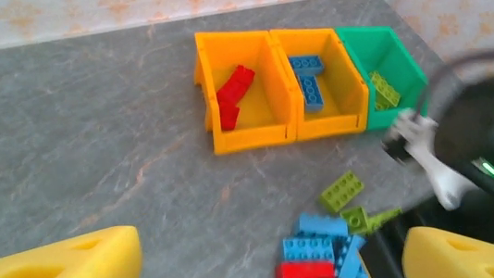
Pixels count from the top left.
Would the small yellow-green lego near (x=347, y=186) be on the left or right hand side of a person looking over the camera's shoulder?
right
Which direction, right or left, would you tug the small yellow-green lego near (x=347, y=186) to get it farther from the middle of the image?
right
Suppose the wrist-camera picture is spun 180 degrees. Of the small yellow-green lego near (x=347, y=186) or the red lego near (x=233, y=89), which ends up closer to the image's top?
the small yellow-green lego
Rotate this image 180 degrees: would the red lego near (x=233, y=89) then appear higher than the small yellow-green lego near (x=347, y=186)?
no
If the image is split into two equal columns numbered 0 and 1 from the left, which holds the green bin near (x=376, y=49), column 0 or column 1?
column 1
